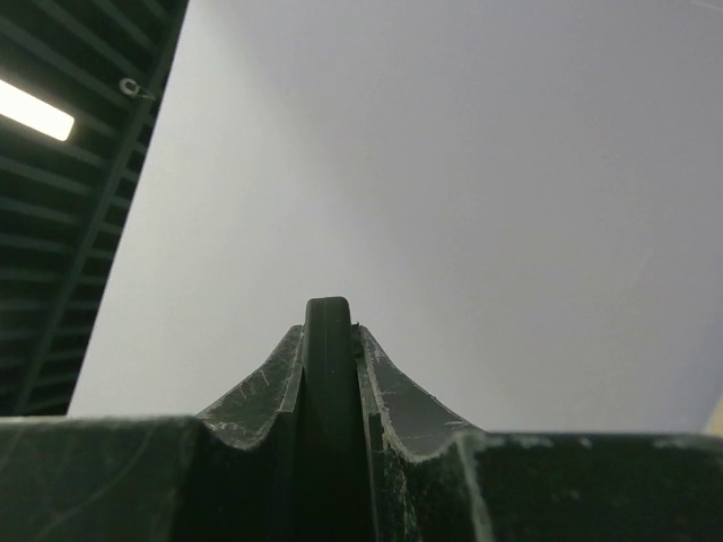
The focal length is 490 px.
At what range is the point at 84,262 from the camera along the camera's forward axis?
2.698 m

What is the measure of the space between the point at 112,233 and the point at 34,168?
590mm

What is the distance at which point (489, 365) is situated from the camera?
69.8 centimetres

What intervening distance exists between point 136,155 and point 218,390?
2548 millimetres

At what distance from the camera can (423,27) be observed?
28.43 inches

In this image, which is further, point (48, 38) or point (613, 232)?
point (48, 38)

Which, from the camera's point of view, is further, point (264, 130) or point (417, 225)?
point (264, 130)

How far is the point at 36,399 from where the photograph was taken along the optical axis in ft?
8.612

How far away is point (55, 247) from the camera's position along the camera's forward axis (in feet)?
8.442

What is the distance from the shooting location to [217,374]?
0.821 meters

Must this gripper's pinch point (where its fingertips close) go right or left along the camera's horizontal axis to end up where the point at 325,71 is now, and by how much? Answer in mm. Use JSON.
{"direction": "left", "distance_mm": 46}

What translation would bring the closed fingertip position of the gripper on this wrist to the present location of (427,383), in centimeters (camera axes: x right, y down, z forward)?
(10.5, 13.6, 57.1)

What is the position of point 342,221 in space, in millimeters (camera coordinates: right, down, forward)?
(-30, -75, 754)

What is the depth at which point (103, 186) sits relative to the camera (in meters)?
2.778

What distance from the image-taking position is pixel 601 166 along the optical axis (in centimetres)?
67.0

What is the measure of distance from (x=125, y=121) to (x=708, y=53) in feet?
9.662

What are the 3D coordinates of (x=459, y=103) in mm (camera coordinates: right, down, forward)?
(138, -239, 711)

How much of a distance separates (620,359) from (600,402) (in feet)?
0.207

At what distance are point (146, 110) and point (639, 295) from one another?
2974mm

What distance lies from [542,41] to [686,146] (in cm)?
23.3

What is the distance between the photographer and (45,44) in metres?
2.386

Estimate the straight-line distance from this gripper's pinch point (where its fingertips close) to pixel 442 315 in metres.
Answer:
0.581

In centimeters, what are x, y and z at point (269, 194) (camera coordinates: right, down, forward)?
(-15.0, -12.3, 78.8)

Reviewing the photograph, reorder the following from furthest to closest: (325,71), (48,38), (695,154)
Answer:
(48,38)
(325,71)
(695,154)

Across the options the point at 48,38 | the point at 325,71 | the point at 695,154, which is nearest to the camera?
the point at 695,154

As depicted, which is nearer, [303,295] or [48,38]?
[303,295]

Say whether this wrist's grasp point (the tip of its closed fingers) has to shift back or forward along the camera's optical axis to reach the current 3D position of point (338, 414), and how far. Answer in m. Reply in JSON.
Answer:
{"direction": "back", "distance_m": 0.042}
